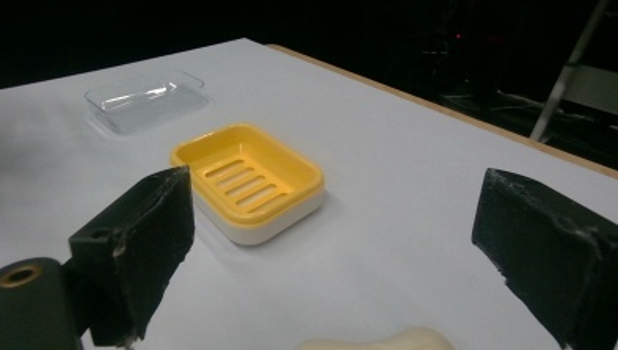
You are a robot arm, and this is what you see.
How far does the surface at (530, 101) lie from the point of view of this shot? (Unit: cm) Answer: I'd estimate 178.7 cm.
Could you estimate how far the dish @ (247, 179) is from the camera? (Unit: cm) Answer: Its depth is about 32.0 cm.
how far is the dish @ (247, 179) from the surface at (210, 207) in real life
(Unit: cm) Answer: Somewhere around 6.3 cm.
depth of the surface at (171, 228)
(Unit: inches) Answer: Close to 3.0 in.
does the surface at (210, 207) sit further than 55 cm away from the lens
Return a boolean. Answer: false
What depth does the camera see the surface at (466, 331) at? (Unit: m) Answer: Looks like 0.221 m.
